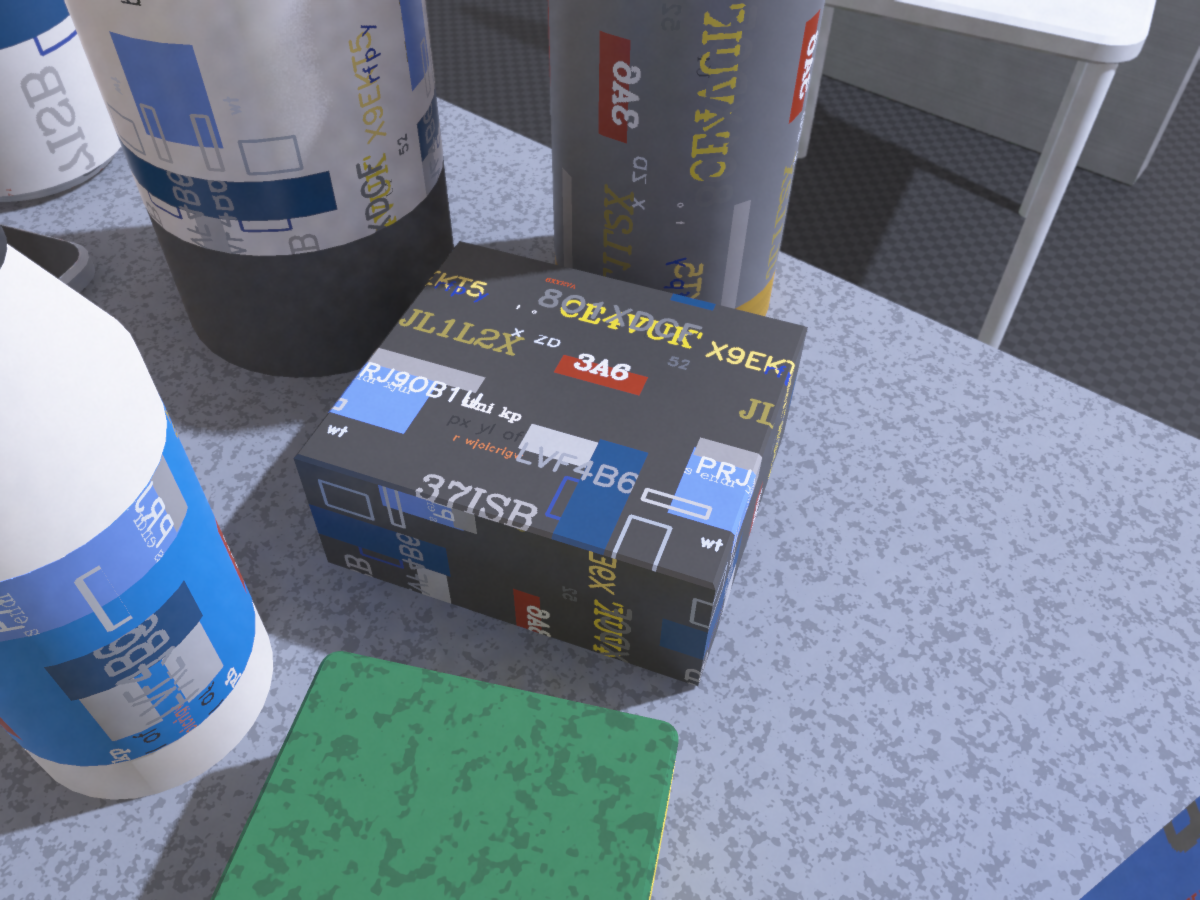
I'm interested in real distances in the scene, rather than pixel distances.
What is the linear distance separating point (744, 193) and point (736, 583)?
9.0 centimetres

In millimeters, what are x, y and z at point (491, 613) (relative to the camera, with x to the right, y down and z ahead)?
(-23, 35, 214)

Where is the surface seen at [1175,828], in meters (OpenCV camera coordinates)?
(0.056, 0.037, 0.097)

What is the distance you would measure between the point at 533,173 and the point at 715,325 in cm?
13.0

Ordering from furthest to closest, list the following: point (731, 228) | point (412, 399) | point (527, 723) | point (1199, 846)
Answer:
point (731, 228)
point (412, 399)
point (527, 723)
point (1199, 846)

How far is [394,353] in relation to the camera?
216 mm

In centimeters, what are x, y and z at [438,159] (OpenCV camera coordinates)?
(-4.1, -7.4, 25.4)

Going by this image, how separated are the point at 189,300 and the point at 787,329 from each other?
15.3 centimetres

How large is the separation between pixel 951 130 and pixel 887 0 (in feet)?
2.45

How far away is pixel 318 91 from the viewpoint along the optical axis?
20.8cm

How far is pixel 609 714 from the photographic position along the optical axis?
167mm

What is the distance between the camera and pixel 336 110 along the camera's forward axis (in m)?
0.21

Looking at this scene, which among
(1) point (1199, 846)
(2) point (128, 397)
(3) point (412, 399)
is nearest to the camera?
(1) point (1199, 846)

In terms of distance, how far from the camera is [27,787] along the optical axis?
190mm

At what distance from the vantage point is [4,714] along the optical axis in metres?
0.17

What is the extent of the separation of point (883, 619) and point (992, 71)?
169.0 centimetres

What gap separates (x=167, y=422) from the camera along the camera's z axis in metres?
0.16

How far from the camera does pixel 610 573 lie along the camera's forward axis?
186 millimetres

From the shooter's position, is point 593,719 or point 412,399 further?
point 412,399

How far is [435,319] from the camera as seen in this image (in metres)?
0.22

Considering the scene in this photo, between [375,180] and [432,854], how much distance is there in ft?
0.49

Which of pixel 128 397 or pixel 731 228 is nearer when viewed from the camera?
pixel 128 397
